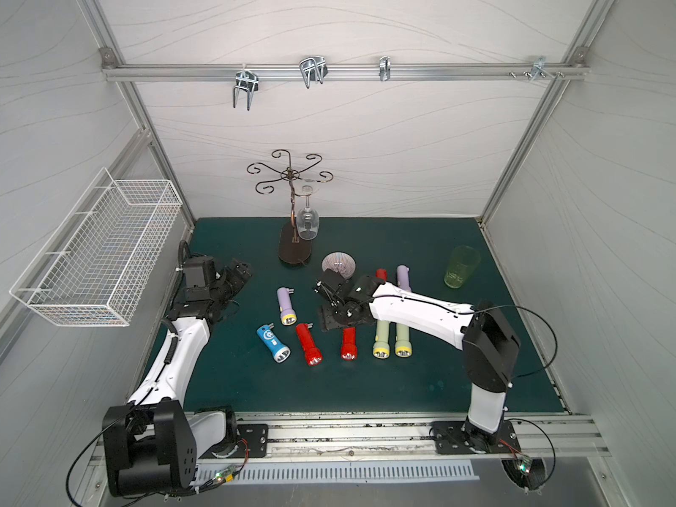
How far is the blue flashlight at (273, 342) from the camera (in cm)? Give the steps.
Real size ~ 12.2 cm
Edges: (262, 325), (284, 360)
Size in the image = sqrt((284 - 262)**2 + (360 - 325)**2) = 41 px
Focal length ~ 310 px
Distance = focal length * real size / size in the image = 310 * 12.2 / 41 = 92.2 cm
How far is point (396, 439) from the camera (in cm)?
76.4
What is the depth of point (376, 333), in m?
0.916
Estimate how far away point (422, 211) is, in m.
1.233
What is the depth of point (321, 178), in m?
0.896
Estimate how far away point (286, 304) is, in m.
0.967
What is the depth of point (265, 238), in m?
1.168
